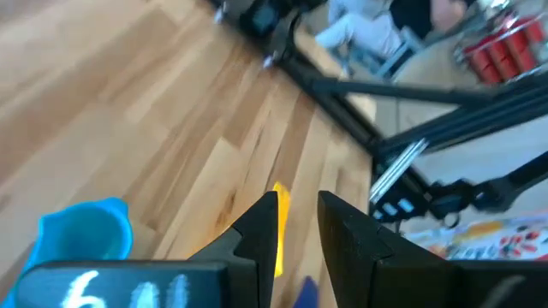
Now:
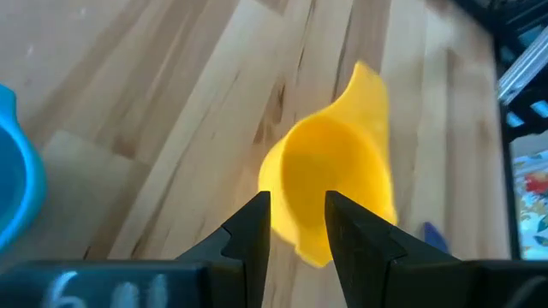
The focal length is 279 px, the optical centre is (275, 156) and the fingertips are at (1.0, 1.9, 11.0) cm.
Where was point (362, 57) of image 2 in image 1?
[282, 176]
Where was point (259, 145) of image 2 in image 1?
[218, 226]
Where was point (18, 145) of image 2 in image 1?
[123, 225]
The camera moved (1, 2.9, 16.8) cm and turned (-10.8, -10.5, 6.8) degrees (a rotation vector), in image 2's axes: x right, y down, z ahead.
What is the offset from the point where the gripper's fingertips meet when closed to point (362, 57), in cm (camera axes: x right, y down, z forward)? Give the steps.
In image 1: (282, 176)
Lens distortion: small
Corrected for the turn = (282, 176) rotated by (10.8, 10.5, -6.8) degrees = (333, 119)
Shift in y = 119 - 57 = 62 px
Pixels from centre = 119 - 156 = -37 px
Depth = (focal length · move down - pixels from centre · move ahead) / shift = (279 · 2.9 - (-37) · 16.8) / 62 = (809.1 - (-621.6)) / 62 = 1430.7 / 62 = 23.1 cm
Right of the camera = (x - centre x) · depth / focal length = (362 - 275) · 23.1 / 279 = 7.2 cm
Down from the camera = (y - centre y) · depth / focal length = (57 - 156) · 23.1 / 279 = -8.2 cm
Offset = (right, down, depth) - fingertips = (7.2, -8.2, 23.1) - (1.0, 1.9, 11.0) = (6.2, -10.1, 12.1) cm
Between the fingers? no
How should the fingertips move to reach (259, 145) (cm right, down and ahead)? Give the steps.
In image 1: (218, 226)
Lens distortion: small
Corrected for the turn = (218, 226) rotated by (10.8, 10.5, -6.8) degrees = (276, 174)
Shift in y = 174 - 145 = 29 px
Pixels from centre = 174 - 156 = 18 px
Depth = (focal length · move down - pixels from centre · move ahead) / shift = (279 · 2.9 - 18 · 16.8) / 29 = (809.1 - 302.4) / 29 = 506.7 / 29 = 17.5 cm
Right of the camera = (x - centre x) · depth / focal length = (259 - 275) · 17.5 / 279 = -1.0 cm
Down from the camera = (y - centre y) · depth / focal length = (145 - 156) · 17.5 / 279 = -0.7 cm
Offset = (right, down, depth) - fingertips = (-1.0, -0.7, 17.5) - (1.0, 1.9, 11.0) = (-2.0, -2.6, 6.5) cm
Between the fingers? no
